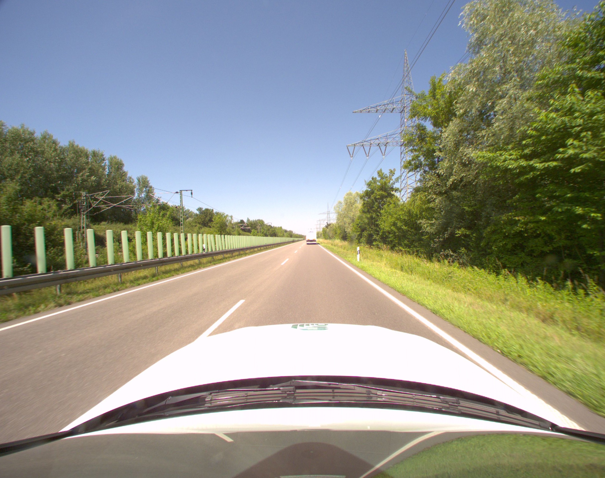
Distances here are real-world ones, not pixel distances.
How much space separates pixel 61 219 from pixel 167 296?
846cm

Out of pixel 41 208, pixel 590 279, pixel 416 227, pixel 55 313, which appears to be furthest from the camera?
pixel 416 227

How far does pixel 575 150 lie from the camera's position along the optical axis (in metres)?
5.25

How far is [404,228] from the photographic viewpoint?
1686cm

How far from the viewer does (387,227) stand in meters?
19.0

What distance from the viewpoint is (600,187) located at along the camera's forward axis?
19.1 feet

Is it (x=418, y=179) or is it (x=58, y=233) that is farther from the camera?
(x=418, y=179)

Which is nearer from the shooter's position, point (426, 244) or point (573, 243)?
point (573, 243)

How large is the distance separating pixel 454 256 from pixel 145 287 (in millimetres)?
14132

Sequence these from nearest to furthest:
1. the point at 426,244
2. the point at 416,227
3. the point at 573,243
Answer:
1. the point at 573,243
2. the point at 426,244
3. the point at 416,227

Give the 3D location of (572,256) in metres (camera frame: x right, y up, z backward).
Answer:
(9.25, -0.64, -7.87)

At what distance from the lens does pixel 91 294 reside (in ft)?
21.3

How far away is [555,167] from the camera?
20.1ft

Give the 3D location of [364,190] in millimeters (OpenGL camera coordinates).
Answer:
(6369, 5119, -24825)

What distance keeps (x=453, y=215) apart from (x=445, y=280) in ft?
16.7

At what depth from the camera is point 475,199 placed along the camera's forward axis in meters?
9.99

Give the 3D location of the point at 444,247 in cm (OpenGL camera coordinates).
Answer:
(796, -57, -1309)

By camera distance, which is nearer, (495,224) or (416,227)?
(495,224)

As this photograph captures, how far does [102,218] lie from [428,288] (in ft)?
189

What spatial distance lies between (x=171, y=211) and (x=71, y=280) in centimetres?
6820

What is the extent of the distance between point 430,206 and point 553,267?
5753 millimetres

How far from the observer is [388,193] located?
25593 millimetres

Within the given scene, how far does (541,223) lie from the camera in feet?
22.6
